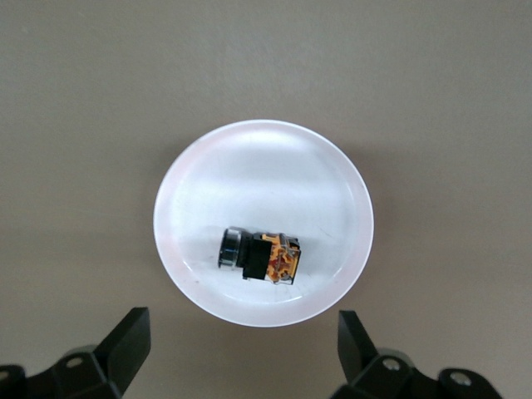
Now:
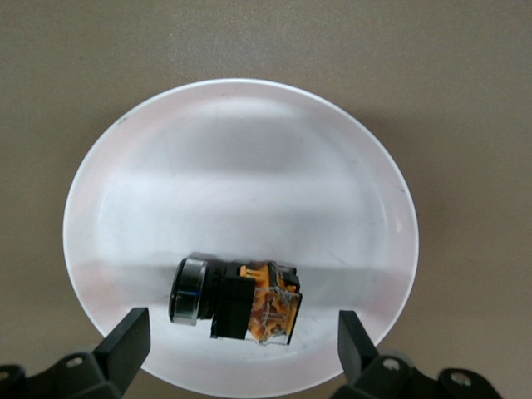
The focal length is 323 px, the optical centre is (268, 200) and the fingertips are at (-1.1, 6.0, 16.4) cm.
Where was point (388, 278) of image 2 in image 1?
[356, 245]
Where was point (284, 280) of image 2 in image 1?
[290, 243]
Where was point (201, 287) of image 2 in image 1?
[238, 246]
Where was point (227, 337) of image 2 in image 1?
[253, 277]
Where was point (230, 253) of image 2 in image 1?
[255, 228]
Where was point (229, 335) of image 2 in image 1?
[255, 276]
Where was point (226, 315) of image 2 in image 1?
[253, 263]
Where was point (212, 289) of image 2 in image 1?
[245, 247]
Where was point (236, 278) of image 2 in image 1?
[260, 240]
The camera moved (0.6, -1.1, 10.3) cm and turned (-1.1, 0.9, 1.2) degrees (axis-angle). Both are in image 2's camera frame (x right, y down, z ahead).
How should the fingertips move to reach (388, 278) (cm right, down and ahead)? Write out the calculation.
In image 1: (356, 245)
Lens distortion: small
Corrected for the turn = (356, 245) rotated by (1.1, -0.9, -1.2) degrees = (351, 237)
Shift in y = 237 − 278 = -41 px
Pixels from centre = 237 − 200 = 37 px
Depth = (focal length × move down − pixels from centre × move ahead) / shift = (323 × (-1.1) − 37 × 10.3) / (-41) = (-355.3 − 381.1) / (-41) = -736.4 / (-41) = 18.0 cm
Right of the camera = (x − centre x) × depth / focal length = (388 − 268) × 18.0 / 323 = 6.7 cm
Down from the camera = (y − centre y) × depth / focal length = (278 − 200) × 18.0 / 323 = 4.3 cm
From the fingertips = (right, down, depth) − fingertips = (6.7, 4.3, 18.0) − (-1.1, 6.0, 16.4) = (7.8, -1.7, 1.6) cm
Between the fingers? no
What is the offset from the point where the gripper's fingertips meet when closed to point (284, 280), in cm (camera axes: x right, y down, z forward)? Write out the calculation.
In image 1: (290, 243)
Lens distortion: small
Corrected for the turn = (290, 243) rotated by (1.1, -0.9, -1.2) degrees = (286, 236)
Shift in y = 236 − 280 = -44 px
Pixels from centre = 236 − 200 = 36 px
Depth = (focal length × move down − pixels from centre × move ahead) / shift = (323 × (-1.1) − 36 × 10.3) / (-44) = (-355.3 − 370.8) / (-44) = -726.1 / (-44) = 16.5 cm
Right of the camera = (x − centre x) × depth / focal length = (284 − 268) × 16.5 / 323 = 0.8 cm
Down from the camera = (y − centre y) × depth / focal length = (280 − 200) × 16.5 / 323 = 4.1 cm
From the fingertips = (right, down, depth) − fingertips = (0.8, 4.1, 16.5) − (-1.1, 6.0, 16.4) = (1.9, -1.9, 0.1) cm
Between the fingers? no
